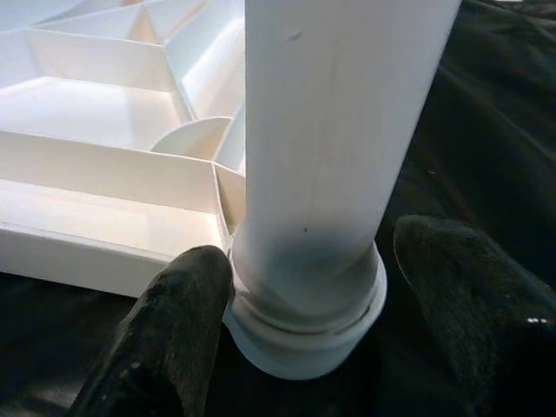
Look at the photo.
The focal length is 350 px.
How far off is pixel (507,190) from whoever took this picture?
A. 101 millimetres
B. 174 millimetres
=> B
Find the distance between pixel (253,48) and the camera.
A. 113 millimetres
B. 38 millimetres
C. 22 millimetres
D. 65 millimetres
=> D
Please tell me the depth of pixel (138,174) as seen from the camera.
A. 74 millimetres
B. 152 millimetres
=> B
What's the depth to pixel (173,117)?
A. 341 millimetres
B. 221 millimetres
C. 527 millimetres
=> B
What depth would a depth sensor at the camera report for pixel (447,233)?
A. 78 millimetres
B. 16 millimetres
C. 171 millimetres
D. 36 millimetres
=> A
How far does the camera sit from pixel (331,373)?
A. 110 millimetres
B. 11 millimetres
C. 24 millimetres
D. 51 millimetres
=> A
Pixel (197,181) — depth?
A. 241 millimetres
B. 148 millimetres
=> B
